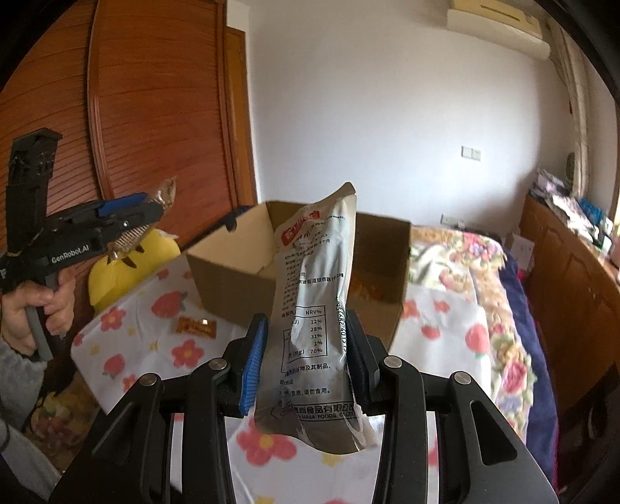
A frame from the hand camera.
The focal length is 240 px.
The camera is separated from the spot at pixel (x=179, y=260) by 20.8 inches.
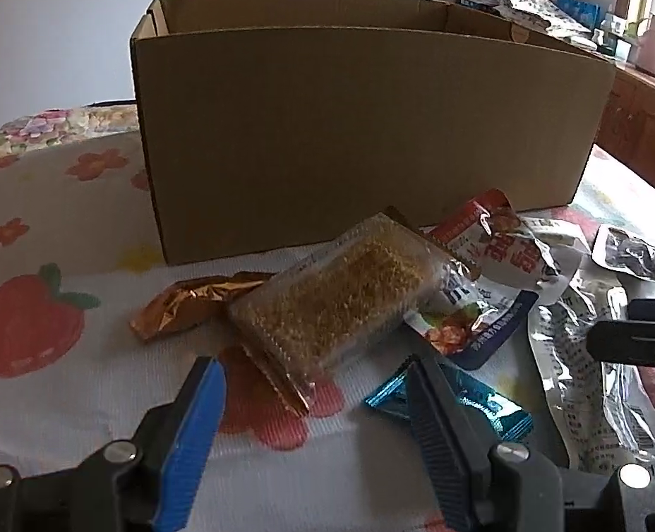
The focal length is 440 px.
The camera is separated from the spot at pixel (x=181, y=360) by 6.9 inches.
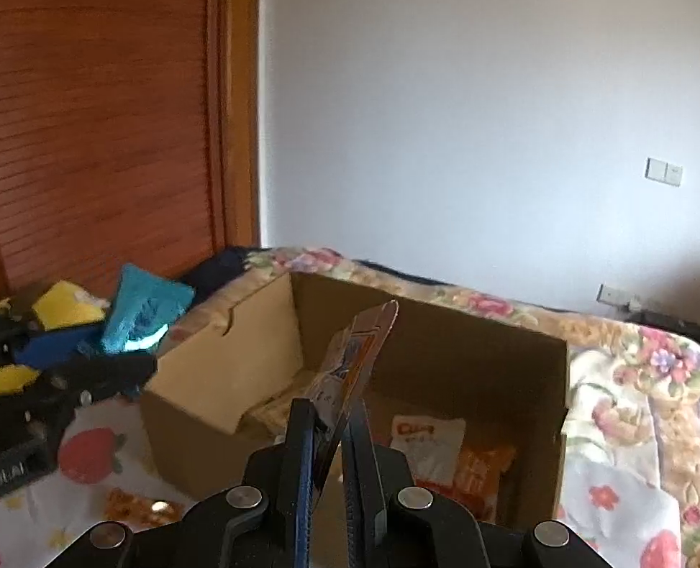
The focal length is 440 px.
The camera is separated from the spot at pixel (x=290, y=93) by 80.1 inches.
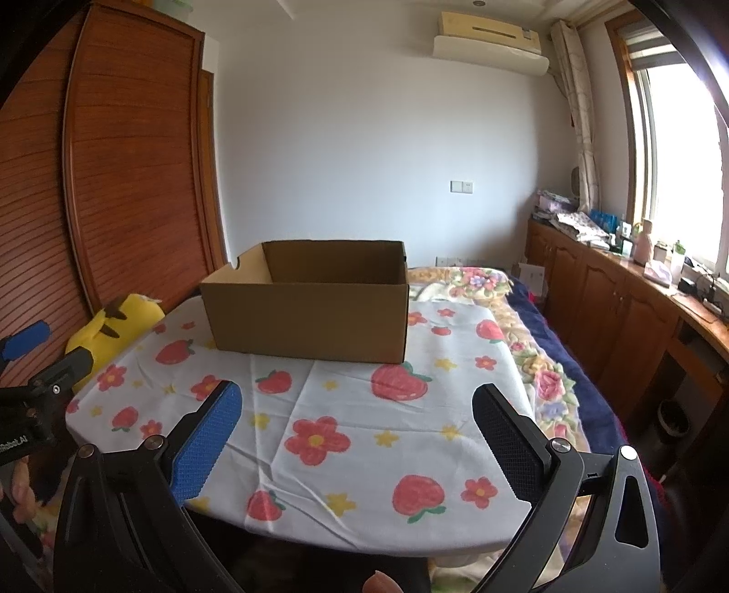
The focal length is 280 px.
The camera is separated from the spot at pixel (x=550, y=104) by 53.6 inches.
